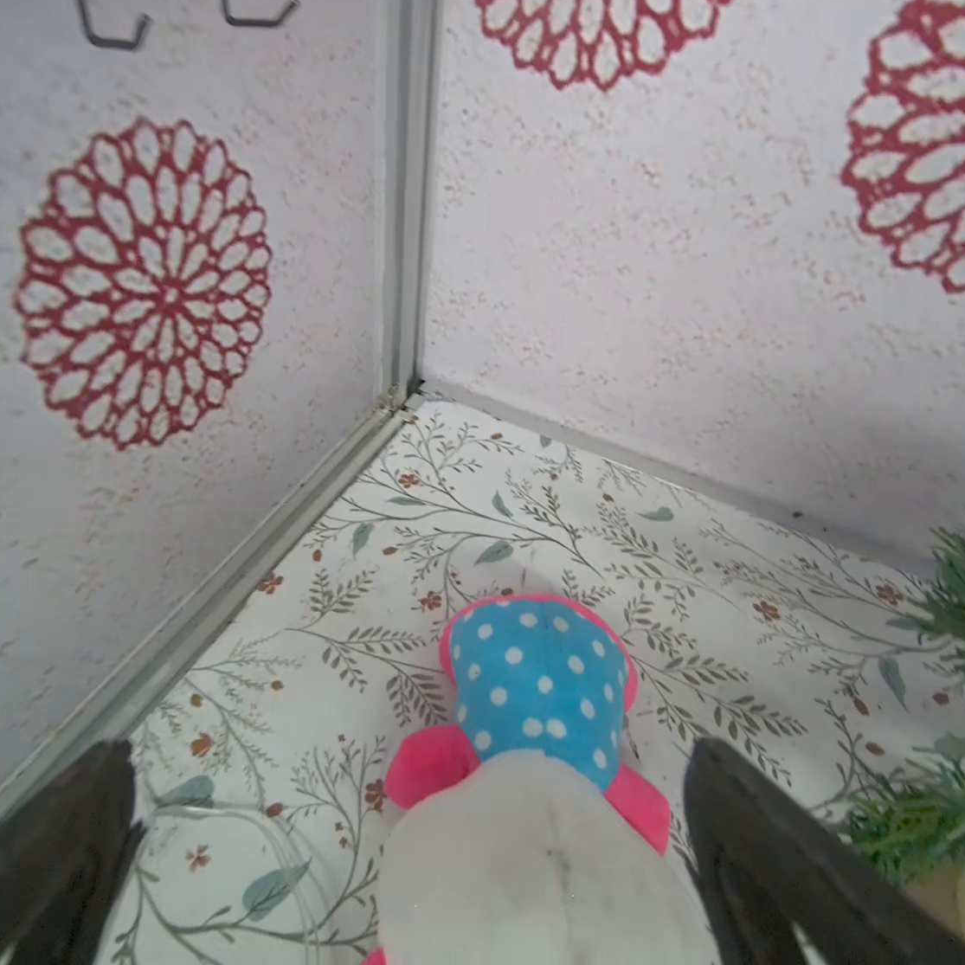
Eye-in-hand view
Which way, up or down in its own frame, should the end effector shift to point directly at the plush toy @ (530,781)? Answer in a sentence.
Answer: For pointing at the plush toy @ (530,781), the required vertical shift in the tool frame is down.
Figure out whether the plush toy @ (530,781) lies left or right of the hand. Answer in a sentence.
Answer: The plush toy @ (530,781) is positioned to the gripper's right.
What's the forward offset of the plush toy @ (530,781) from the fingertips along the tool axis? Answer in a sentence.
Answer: The plush toy @ (530,781) lies ahead of the gripper tips, along the gripper axis, by 8.7 cm.
